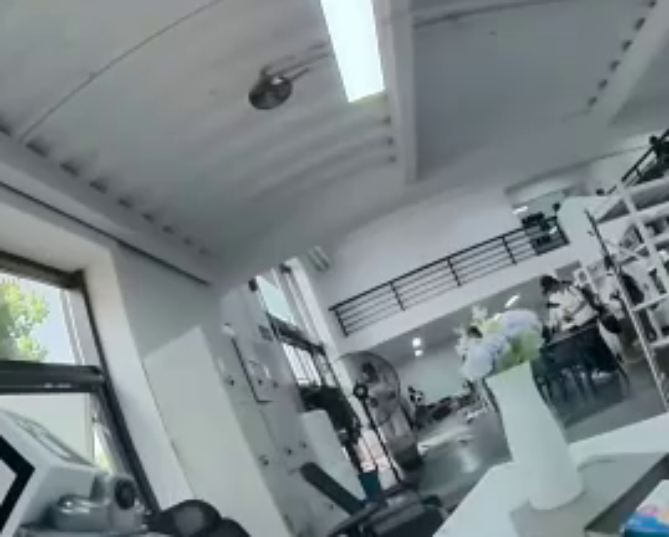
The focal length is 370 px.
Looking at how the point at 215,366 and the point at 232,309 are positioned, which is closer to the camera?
the point at 215,366

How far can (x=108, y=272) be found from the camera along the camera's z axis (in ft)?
7.64

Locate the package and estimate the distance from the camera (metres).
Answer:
(667, 510), 0.283 metres

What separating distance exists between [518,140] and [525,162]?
0.770ft

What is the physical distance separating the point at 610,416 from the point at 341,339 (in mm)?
3201

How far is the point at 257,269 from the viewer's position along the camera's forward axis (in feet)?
11.39

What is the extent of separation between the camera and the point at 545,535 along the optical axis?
1.310 feet

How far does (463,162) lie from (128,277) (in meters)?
2.68

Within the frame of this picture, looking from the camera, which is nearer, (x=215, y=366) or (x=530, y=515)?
(x=530, y=515)

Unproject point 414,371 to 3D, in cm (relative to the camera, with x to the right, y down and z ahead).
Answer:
(97.3, 126.9, 458.1)

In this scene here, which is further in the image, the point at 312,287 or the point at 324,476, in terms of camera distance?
the point at 312,287

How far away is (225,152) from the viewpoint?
258.2 centimetres

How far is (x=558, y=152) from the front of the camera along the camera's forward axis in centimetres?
315.4

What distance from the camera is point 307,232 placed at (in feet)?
11.17

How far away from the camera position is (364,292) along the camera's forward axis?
188.71 inches

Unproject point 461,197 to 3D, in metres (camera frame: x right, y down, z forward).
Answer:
(1.551, -0.960, 4.809)

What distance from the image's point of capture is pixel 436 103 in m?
2.81

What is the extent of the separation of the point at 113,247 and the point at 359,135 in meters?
1.78
